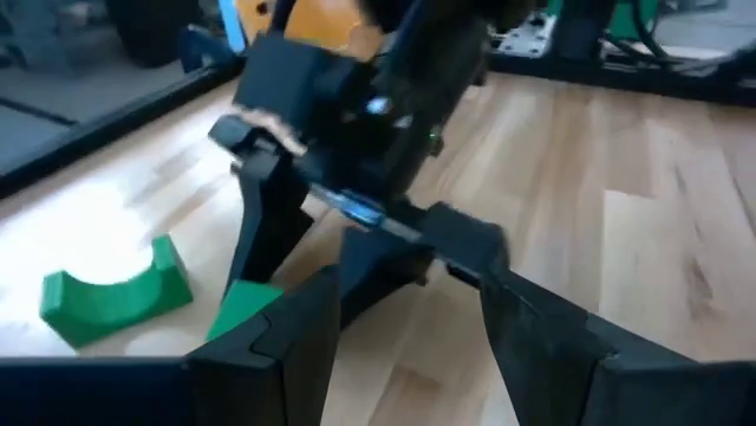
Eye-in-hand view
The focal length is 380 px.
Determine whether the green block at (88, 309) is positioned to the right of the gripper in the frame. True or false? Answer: false
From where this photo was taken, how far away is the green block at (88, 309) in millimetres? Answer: 188
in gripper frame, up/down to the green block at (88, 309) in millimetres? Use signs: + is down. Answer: +52
